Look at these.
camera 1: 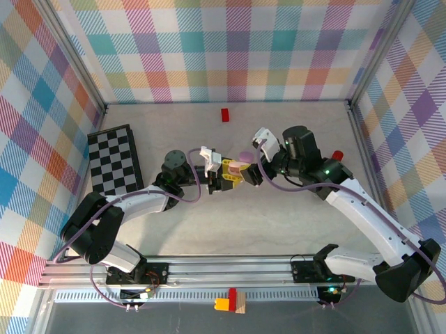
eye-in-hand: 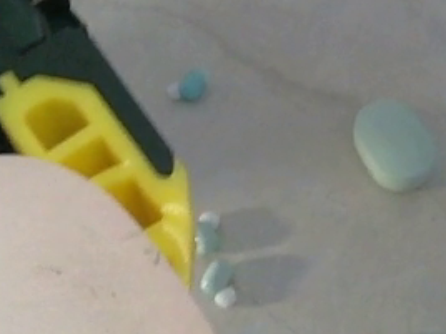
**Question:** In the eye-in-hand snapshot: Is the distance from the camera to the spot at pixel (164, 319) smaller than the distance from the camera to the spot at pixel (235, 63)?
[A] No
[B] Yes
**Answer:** B

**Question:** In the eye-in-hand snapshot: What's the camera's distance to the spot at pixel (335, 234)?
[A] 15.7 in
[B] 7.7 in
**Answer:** A

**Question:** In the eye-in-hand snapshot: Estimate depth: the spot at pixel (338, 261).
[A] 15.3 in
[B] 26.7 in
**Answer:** A

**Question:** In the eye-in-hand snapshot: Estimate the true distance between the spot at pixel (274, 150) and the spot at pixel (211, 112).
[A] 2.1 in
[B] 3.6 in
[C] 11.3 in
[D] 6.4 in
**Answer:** A

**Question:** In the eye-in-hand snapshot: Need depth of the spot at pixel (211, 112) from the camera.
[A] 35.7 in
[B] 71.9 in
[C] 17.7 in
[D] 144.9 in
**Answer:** C

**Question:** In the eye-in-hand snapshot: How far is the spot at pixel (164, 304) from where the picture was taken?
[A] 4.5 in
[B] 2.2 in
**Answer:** A

